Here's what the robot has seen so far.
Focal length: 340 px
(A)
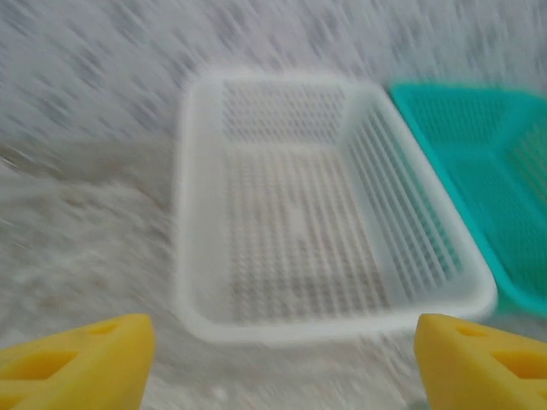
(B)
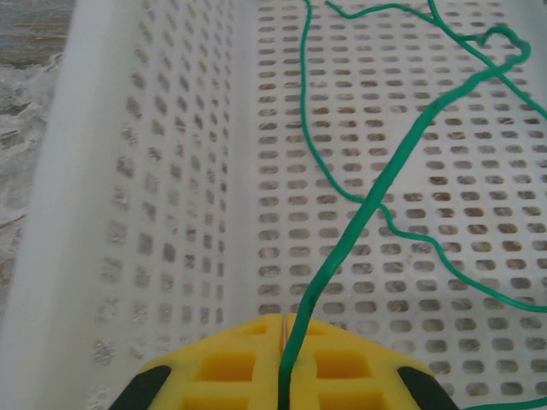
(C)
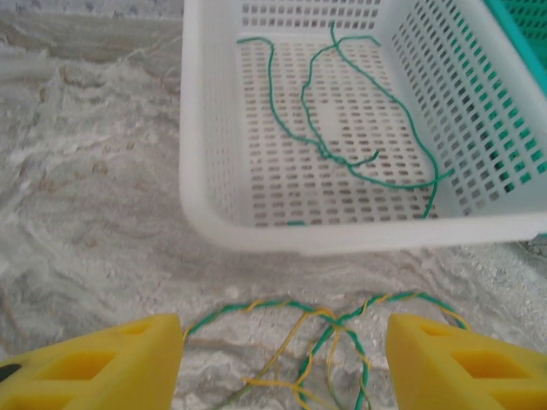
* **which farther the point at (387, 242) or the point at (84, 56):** the point at (84, 56)
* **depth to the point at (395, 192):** 31.9cm
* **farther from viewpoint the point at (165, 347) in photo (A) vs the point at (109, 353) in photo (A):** the point at (165, 347) in photo (A)
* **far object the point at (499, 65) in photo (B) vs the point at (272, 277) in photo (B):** the point at (499, 65) in photo (B)
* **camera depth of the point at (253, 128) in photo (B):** 20.2cm
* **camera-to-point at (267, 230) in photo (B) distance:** 18.1cm
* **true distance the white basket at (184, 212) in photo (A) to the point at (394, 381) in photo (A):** 25.3cm
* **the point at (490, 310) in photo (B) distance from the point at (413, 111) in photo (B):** 11.7cm
